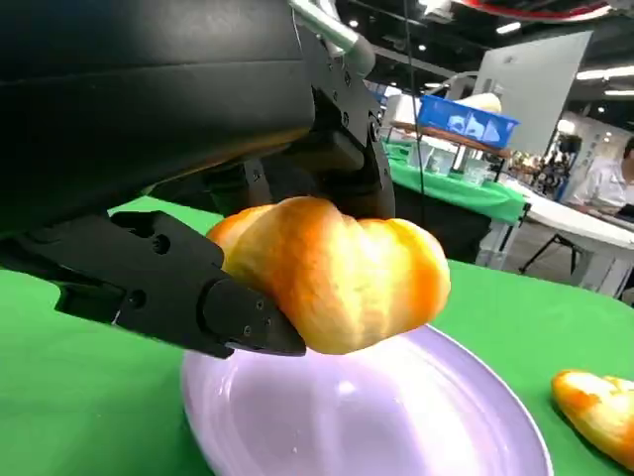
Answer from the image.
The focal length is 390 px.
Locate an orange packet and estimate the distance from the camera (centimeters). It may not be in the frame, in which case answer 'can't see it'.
can't see it
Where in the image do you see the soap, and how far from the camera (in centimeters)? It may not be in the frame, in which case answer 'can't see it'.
can't see it
